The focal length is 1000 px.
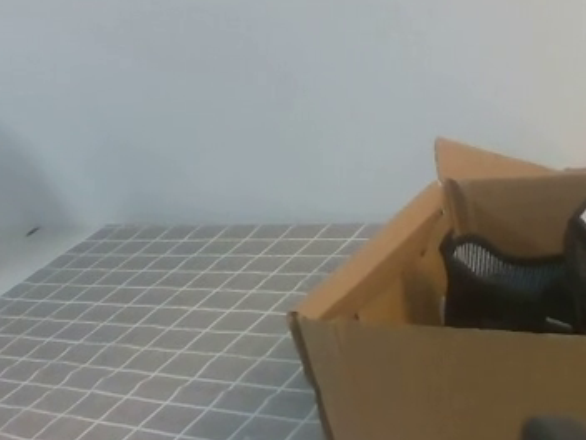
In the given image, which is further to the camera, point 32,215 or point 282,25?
point 32,215

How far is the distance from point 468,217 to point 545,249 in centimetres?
6.0

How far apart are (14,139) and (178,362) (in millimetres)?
590

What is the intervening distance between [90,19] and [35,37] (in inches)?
4.18

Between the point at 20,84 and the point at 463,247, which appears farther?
the point at 20,84

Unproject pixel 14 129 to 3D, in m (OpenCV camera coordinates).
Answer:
(-0.377, -0.124, 1.342)

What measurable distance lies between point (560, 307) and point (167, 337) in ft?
1.349

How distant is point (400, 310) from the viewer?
28.03 inches

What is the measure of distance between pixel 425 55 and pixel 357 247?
0.198m

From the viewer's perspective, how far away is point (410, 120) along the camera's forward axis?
100.2cm

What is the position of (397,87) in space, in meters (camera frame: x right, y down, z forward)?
(0.099, -0.126, 0.992)

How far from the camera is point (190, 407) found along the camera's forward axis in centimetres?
80.8

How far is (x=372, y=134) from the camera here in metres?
1.032

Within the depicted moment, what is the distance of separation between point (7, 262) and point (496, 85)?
69.8 centimetres

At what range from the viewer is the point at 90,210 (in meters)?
1.334

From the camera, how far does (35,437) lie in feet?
2.721

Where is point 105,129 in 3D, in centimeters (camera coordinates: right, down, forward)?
(-23.3, -11.4, 124.4)

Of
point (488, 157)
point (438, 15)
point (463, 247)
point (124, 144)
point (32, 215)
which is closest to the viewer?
point (463, 247)

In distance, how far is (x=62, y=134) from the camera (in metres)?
1.293

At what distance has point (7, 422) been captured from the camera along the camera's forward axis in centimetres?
87.1

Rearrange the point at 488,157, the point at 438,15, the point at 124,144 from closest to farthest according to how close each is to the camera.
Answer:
the point at 488,157 → the point at 438,15 → the point at 124,144

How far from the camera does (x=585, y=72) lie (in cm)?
88.5

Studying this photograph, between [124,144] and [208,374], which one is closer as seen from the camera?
[208,374]
